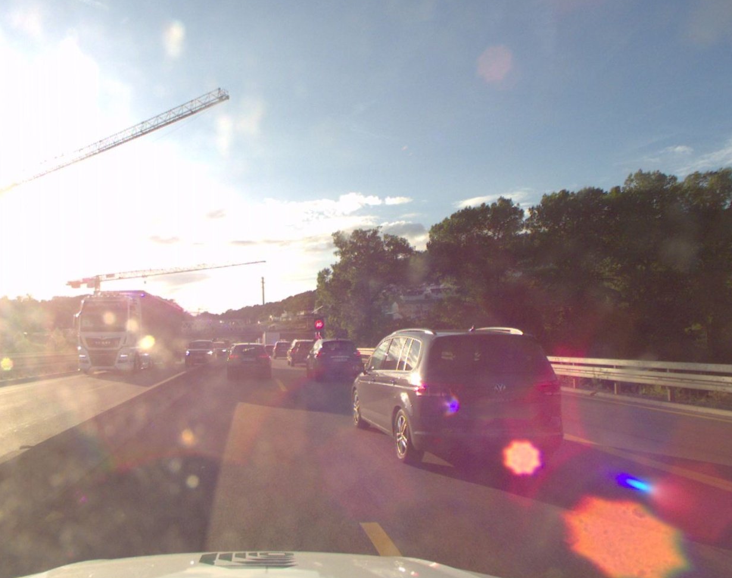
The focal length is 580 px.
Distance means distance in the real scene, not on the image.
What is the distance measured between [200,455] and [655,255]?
8811 centimetres

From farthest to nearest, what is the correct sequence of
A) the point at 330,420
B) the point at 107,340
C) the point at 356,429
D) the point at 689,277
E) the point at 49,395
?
the point at 689,277 → the point at 107,340 → the point at 49,395 → the point at 330,420 → the point at 356,429

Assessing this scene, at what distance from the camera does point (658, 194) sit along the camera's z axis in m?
88.0

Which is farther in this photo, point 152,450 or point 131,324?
point 131,324

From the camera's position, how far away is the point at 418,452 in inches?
250

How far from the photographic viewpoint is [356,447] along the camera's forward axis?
312 inches

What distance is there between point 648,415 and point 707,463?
15.9 ft

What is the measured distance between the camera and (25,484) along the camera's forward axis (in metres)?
4.21

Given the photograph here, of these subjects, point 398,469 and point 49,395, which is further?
point 49,395

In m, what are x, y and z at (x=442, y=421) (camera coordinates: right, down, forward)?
(0.70, 1.36, 6.20)

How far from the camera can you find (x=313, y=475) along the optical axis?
6.25 metres

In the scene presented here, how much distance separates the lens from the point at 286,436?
8.67 meters

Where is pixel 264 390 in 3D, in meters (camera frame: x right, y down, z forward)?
(-3.15, 2.96, 16.73)

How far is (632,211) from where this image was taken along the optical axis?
292 feet

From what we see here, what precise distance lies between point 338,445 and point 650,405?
8.74 meters

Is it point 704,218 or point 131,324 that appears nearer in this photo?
point 131,324

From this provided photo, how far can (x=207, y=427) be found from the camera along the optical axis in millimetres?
9416

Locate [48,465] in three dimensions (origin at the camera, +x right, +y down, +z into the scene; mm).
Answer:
(-2942, 1599, 4742)

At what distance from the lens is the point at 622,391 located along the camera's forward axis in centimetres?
1715

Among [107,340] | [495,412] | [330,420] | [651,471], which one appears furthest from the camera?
[107,340]

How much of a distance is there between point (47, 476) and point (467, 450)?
4.15 metres

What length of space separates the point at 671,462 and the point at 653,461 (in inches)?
7.1

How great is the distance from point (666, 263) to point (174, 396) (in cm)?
8412
